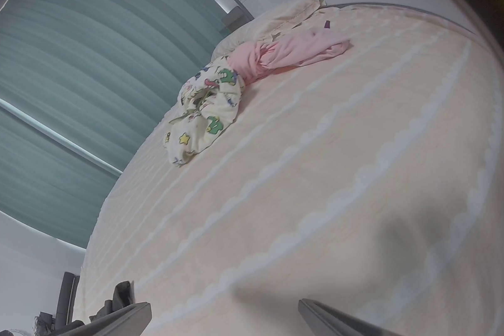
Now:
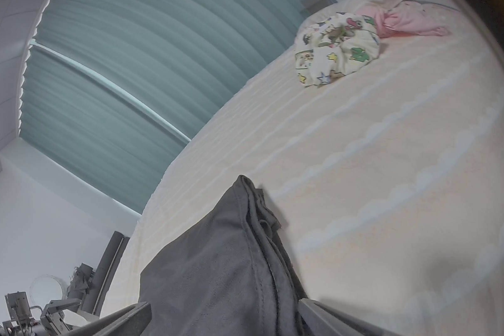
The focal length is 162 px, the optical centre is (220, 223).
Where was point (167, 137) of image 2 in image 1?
[98, 171]
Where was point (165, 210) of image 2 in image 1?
[97, 265]
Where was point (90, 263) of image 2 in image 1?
[48, 311]
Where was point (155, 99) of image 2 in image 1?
[82, 136]
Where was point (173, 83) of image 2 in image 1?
[97, 118]
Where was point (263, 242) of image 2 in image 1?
hidden
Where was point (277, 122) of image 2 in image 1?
[151, 203]
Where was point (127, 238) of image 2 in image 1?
[77, 277]
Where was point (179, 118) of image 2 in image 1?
[107, 152]
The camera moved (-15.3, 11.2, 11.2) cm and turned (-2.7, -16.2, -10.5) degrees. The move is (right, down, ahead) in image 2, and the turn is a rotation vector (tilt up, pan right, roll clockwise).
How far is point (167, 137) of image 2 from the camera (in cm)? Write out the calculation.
Match in image 1: (98, 171)
Lens distortion: too large to triangulate
Estimated depth ≈ 156.9 cm
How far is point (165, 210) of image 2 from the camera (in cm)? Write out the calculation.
Match in image 1: (97, 265)
Lens distortion: too large to triangulate
Estimated depth ≈ 58.6 cm
